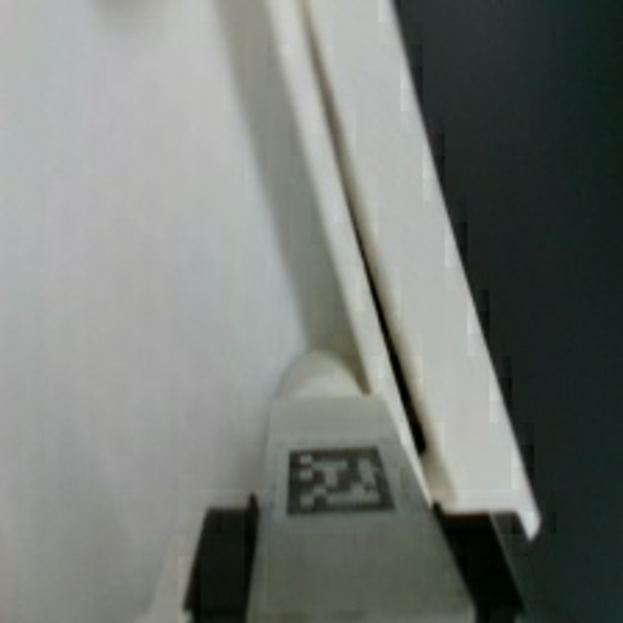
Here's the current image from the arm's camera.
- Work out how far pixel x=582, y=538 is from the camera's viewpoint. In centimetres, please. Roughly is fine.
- 17 centimetres from the camera.
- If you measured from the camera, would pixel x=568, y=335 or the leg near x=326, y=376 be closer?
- The leg near x=326, y=376 is closer.
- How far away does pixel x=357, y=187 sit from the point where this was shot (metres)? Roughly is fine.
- 0.12 metres.
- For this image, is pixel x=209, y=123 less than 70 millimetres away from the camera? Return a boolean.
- False
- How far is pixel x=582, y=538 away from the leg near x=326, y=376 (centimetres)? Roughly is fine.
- My estimate is 11 centimetres.
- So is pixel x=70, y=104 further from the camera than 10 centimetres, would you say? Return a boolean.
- True
